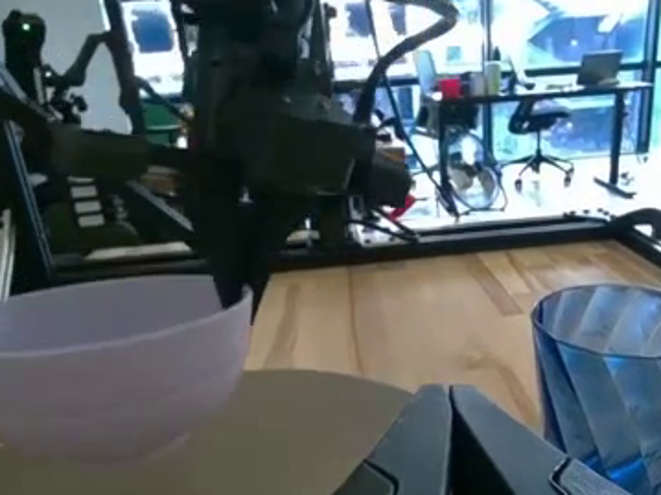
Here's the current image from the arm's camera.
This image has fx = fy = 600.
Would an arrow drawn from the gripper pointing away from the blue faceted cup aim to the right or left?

Left

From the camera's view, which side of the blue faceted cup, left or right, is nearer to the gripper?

Left

